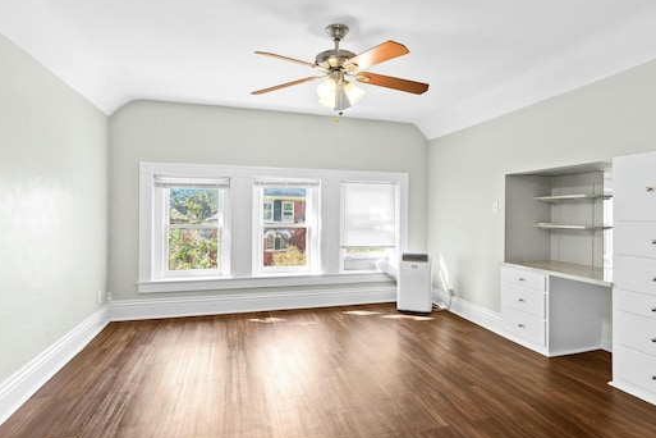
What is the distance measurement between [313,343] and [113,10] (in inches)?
124

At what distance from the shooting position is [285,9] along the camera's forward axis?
2.45 metres

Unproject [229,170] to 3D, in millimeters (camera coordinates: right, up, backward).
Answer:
(-1239, 608, -4726)

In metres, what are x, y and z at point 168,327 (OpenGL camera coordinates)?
(-1.79, -1.21, -4.23)

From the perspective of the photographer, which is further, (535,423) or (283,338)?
(283,338)

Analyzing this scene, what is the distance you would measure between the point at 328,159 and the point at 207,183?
1603 millimetres

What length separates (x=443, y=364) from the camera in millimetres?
3184

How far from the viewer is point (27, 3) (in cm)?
232

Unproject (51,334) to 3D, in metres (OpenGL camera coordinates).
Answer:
(-2.20, -0.92, -3.05)

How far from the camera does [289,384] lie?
2818mm

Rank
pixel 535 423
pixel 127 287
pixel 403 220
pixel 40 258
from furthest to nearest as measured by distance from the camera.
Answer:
pixel 403 220, pixel 127 287, pixel 40 258, pixel 535 423

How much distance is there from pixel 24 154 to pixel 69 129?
2.67 ft

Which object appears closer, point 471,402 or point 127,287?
point 471,402

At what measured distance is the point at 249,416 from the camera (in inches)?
93.6

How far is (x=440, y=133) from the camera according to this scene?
16.9 ft

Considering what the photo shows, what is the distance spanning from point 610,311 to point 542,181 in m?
1.51

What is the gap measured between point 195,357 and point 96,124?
2.65 metres

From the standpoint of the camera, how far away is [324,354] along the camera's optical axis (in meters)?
3.43

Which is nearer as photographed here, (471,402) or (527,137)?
(471,402)

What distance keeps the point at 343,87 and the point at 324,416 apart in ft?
7.49

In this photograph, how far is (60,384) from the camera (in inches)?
112

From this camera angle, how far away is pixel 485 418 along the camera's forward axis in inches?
91.7

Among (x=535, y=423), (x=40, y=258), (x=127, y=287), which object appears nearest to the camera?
(x=535, y=423)
